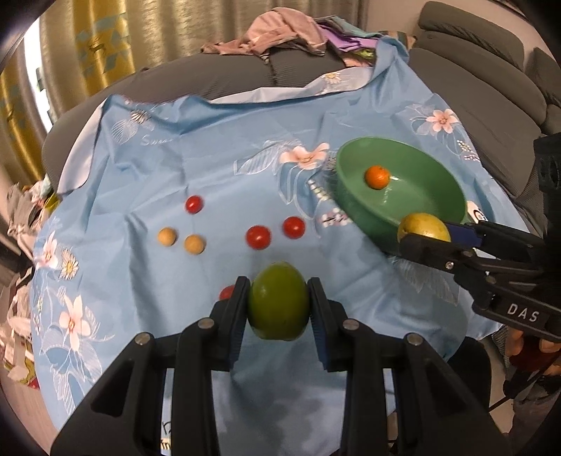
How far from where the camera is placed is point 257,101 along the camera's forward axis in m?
0.523

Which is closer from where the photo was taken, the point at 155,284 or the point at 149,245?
the point at 155,284

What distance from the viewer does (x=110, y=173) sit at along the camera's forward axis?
375mm

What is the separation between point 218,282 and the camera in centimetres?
24.6

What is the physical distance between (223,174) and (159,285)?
0.645ft

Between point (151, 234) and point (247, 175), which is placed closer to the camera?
point (151, 234)

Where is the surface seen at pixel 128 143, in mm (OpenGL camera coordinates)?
(-385, 215, -408)

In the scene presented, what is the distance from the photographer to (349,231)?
0.825ft

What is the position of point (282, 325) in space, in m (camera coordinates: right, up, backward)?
(0.001, -0.044, -0.092)

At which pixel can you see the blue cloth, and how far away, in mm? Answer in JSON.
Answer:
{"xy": [210, 168], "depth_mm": 341}

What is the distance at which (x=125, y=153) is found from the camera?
399 mm

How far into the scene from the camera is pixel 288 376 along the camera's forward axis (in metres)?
0.158

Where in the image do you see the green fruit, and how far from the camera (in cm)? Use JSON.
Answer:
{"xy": [279, 302], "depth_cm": 9.4}

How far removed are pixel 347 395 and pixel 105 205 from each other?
475 mm

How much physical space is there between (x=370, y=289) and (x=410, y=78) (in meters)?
0.782

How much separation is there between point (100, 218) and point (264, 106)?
0.507 meters

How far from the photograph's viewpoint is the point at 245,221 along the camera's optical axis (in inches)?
11.99

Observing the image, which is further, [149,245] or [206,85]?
[206,85]

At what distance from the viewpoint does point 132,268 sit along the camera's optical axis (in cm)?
22.4
